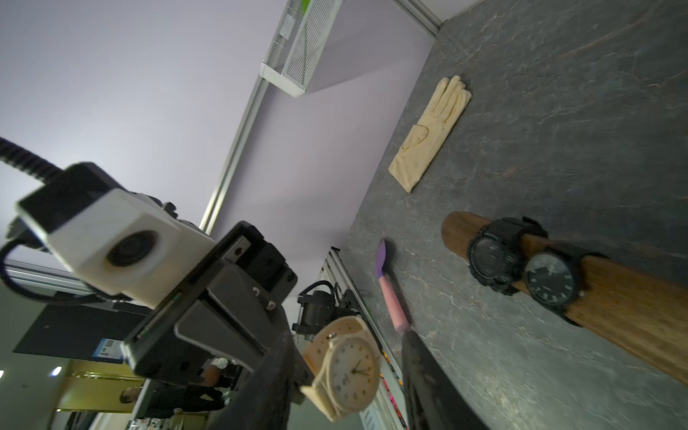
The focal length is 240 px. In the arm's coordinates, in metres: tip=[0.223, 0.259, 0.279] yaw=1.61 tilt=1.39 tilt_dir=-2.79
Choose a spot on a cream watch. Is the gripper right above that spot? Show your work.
Cream watch: pixel (342, 353)
Going straight down, the gripper lands at: (628, 402)
Offset right in the image ≈ -0.026 m
Offset up in the image ≈ 0.005 m
Image right, in the arm's axes = (cos(yaw), sin(yaw)) = (cos(1.61), sin(1.61)) = (-0.039, 0.999)
Image up, in the arm's axes = (-sin(yaw), cos(yaw)) = (-0.999, -0.039)
Move = offset right * image right + offset up * image up = -0.026 * (-0.039, 0.999) + 0.005 * (-0.999, -0.039) = (-0.004, -0.026) m
Target = tip + move = (0.223, 0.259) + (-0.004, -0.026) = (0.219, 0.233) m
Length of the move = sqrt((-0.004)^2 + (-0.026)^2) = 0.026 m
Lined up (within 0.02 m)? 0.026 >= 0.02, so no
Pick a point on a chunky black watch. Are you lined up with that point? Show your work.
Chunky black watch: pixel (495, 256)
Going straight down, the gripper lands at: (628, 402)
Offset right in the image ≈ -0.006 m
Offset up in the image ≈ 0.099 m
Image right, in the arm's axes = (cos(yaw), sin(yaw)) = (cos(1.61), sin(1.61)) = (-0.039, 0.999)
Image up, in the arm's axes = (-sin(yaw), cos(yaw)) = (-0.999, -0.039)
Move = offset right * image right + offset up * image up = -0.006 * (-0.039, 0.999) + 0.099 * (-0.999, -0.039) = (-0.099, -0.010) m
Target = tip + move = (0.223, 0.259) + (-0.099, -0.010) = (0.124, 0.249) m
Length of the move = sqrt((-0.099)^2 + (-0.010)^2) = 0.100 m
Lined up (within 0.02 m)? 0.100 >= 0.02, so no
